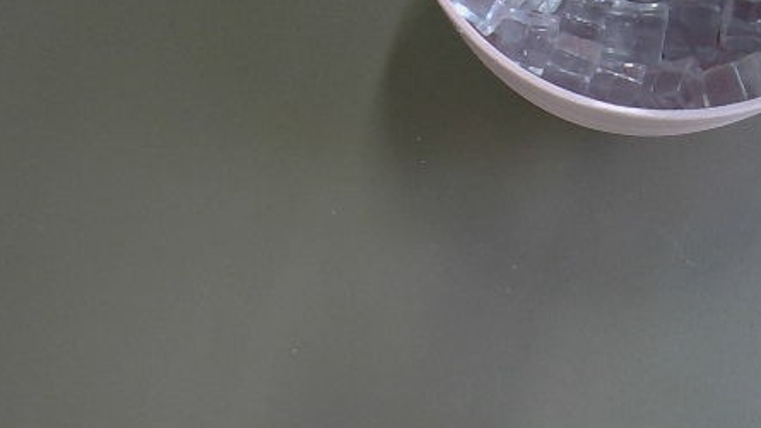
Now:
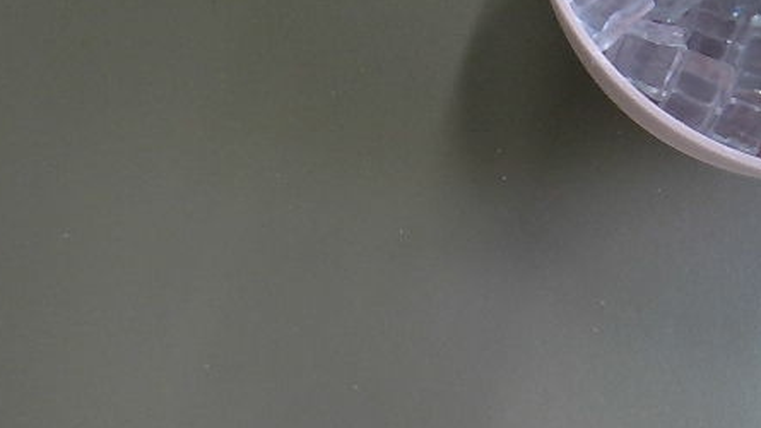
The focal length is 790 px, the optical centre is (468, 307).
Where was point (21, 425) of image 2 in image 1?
[0, 395]
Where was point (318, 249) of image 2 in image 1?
[262, 230]
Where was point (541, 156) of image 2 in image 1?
[455, 142]
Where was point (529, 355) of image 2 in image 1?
[449, 315]
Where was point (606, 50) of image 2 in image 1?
[489, 35]
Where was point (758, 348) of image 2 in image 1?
[655, 300]
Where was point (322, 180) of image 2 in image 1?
[265, 171]
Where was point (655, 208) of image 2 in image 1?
[558, 181]
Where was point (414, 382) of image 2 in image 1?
[347, 344]
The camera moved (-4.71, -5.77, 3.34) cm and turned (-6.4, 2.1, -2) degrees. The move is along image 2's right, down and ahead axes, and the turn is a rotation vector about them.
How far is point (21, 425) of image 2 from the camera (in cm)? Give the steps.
In image 1: (0, 395)
Lens distortion: small
Corrected for the turn = (0, 395) rotated by (6.4, -2.1, 2) degrees = (-39, 290)
Shift in y = 290 - 425 = -135 px
Pixels from centre = 290 - 307 = -17 px
Depth = (focal length * move down - pixels from centre * move ahead) / shift = (790 * (-5.77) - (-17) * 3.34) / (-135) = (-4558.3 - (-56.78)) / (-135) = -4501.52 / (-135) = 33.3 cm
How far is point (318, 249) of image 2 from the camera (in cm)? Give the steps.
In image 1: (262, 230)
Lens distortion: small
Corrected for the turn = (262, 230) rotated by (6.4, -2.1, 2) degrees = (231, 130)
Shift in y = 130 - 249 = -119 px
Pixels from centre = 130 - 307 = -177 px
Depth = (focal length * move down - pixels from centre * move ahead) / shift = (790 * (-5.77) - (-177) * 3.34) / (-119) = (-4558.3 - (-591.18)) / (-119) = -3967.12 / (-119) = 33.3 cm
